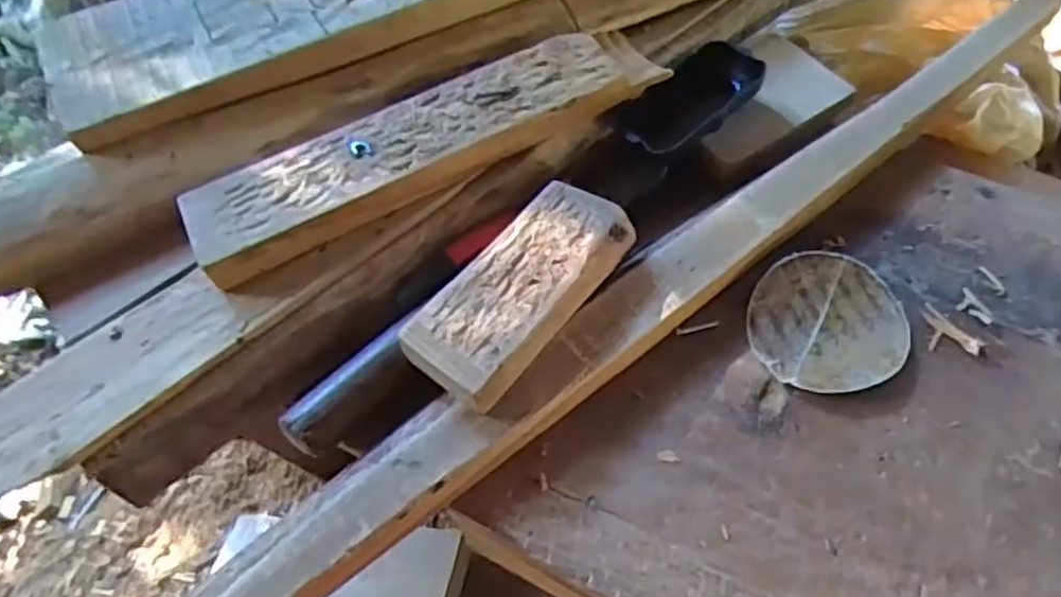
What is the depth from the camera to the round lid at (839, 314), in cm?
42.8
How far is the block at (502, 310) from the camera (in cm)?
40.8
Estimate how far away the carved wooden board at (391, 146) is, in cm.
45.1
